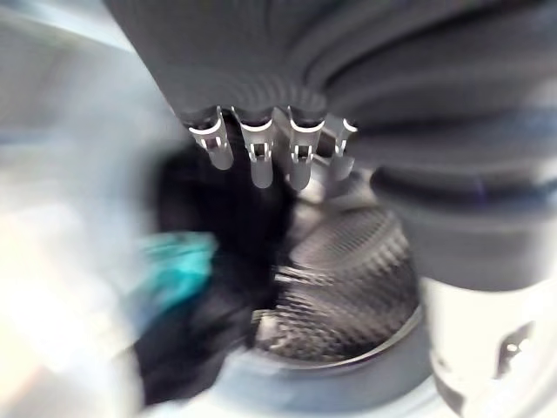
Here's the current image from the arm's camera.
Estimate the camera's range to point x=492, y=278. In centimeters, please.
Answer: I'd say 6.2 cm.
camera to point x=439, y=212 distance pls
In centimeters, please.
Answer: 6.4 cm, roughly.
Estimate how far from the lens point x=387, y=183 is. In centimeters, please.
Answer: Estimated at 6.8 cm.
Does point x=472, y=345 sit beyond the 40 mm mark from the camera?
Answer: yes
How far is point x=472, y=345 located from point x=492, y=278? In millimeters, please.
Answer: Roughly 30 mm in a straight line.
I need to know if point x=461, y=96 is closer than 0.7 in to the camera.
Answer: no
